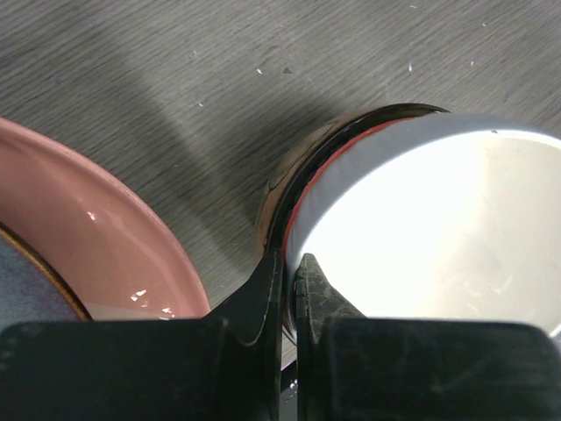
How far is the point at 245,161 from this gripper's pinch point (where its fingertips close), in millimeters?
75

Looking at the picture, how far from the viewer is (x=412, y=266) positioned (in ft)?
0.553

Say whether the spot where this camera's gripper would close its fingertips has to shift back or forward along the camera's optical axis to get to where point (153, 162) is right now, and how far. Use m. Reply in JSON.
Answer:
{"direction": "forward", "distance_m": 0.039}

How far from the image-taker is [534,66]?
0.259 m

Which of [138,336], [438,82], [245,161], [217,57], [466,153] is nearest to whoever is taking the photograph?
[138,336]

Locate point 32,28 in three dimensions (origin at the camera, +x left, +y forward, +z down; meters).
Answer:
(0.100, 0.156, -0.074)

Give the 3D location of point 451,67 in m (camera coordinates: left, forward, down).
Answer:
(-0.109, 0.235, -0.090)

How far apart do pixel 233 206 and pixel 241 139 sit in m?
0.037

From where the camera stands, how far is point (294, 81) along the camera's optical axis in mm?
201

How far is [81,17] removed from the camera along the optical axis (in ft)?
0.526

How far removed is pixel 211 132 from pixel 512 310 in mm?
163

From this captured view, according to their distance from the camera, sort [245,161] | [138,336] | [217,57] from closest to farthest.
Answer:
[138,336]
[217,57]
[245,161]

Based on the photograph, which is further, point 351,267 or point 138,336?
point 351,267

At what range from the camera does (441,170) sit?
148mm

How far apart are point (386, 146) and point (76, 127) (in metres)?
0.137

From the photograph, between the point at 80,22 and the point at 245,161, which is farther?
the point at 245,161

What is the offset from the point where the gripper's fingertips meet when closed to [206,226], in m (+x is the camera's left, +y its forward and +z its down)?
(0.043, 0.059, -0.010)

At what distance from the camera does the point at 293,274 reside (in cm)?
12.5

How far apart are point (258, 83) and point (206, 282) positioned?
113 mm

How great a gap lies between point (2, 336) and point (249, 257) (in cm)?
19.0

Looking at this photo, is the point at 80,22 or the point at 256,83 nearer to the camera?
the point at 80,22

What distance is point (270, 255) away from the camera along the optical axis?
13.3 cm

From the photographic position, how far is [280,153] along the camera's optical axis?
0.211 meters

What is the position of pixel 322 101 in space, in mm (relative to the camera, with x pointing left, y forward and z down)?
(-23, 210, -61)

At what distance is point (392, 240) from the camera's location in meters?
0.162

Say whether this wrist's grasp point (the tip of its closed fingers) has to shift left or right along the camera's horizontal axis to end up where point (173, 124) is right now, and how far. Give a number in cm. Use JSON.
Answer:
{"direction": "left", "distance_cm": 5.4}

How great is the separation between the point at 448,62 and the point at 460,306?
152 mm
